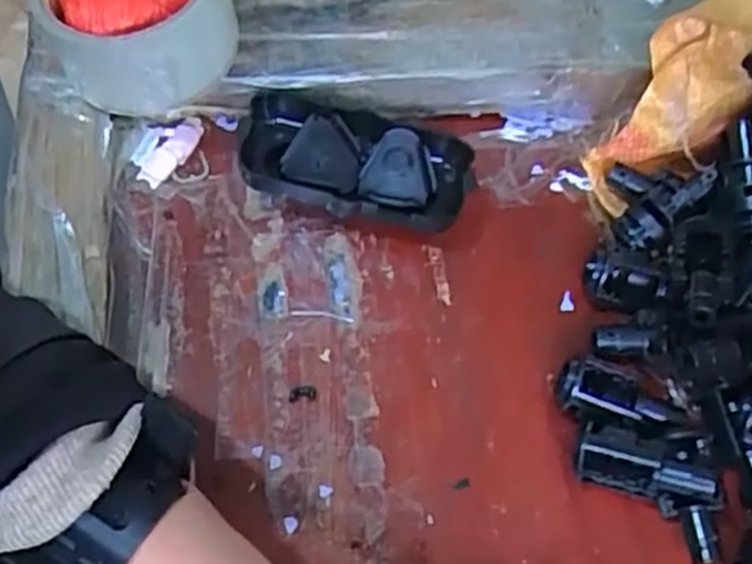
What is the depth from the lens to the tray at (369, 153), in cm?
39.6
